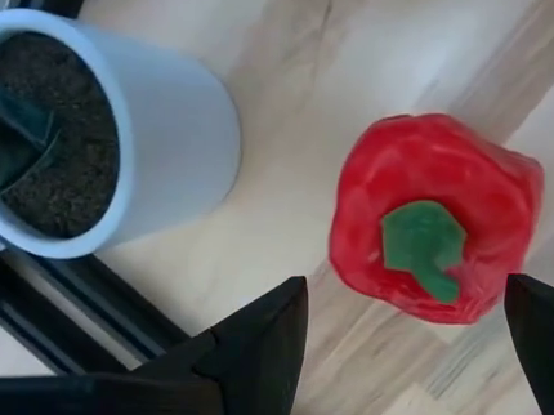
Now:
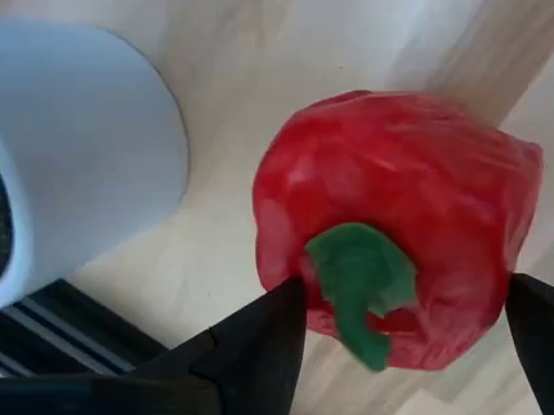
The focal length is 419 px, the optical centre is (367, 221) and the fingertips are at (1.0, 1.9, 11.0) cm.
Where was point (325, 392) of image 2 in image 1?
[327, 383]
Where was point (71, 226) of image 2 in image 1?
[153, 194]
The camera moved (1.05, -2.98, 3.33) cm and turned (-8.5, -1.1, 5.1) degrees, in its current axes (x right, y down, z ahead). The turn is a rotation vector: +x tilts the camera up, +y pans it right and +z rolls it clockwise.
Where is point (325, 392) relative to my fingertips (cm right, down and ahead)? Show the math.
Same point in image 1: (327, 383)
Lens distortion: small
Without the rotation = (327, 383) rotated by (8.5, 1.1, -5.1) degrees = (348, 317)
Shift in y = 317 − 392 = -75 px
Pixels from centre = 317 − 221 = 96 px
Depth = (focal length × move down − pixels from centre × move ahead) / shift = (419 × (-2.98) − 96 × 3.33) / (-75) = (-1248.62 − 319.68) / (-75) = -1568.3 / (-75) = 20.9 cm
Right of the camera = (x − centre x) × depth / focal length = (325 − 367) × 20.9 / 419 = -2.1 cm
Down from the camera = (y − centre y) × depth / focal length = (392 − 221) × 20.9 / 419 = 8.5 cm
Offset = (right, down, depth) − fingertips = (-2.1, 8.5, 20.9) − (1.0, 1.9, 11.0) = (-3.1, 6.6, 9.9) cm
If I closed now, would that point be between the fingertips? no
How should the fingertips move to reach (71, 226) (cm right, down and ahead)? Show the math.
Same point in image 1: (153, 194)
Lens distortion: small
Without the rotation = (153, 194) rotated by (8.5, 1.1, -5.1) degrees = (155, 150)
Shift in x = 155 − 71 = 84 px
Pixels from centre = 155 − 367 = -212 px
Depth = (focal length × move right − pixels from centre × move ahead) / shift = (419 × 1.05 − (-212) × 3.33) / 84 = (439.95 − (-705.96)) / 84 = 1145.91 / 84 = 13.6 cm
Right of the camera = (x − centre x) × depth / focal length = (71 − 367) × 13.6 / 419 = -9.6 cm
Down from the camera = (y − centre y) × depth / focal length = (226 − 221) × 13.6 / 419 = 0.2 cm
Offset = (right, down, depth) − fingertips = (-9.6, 0.2, 13.6) − (1.0, 1.9, 11.0) = (-10.6, -1.7, 2.6) cm
If I closed now, would that point be between the fingertips? no
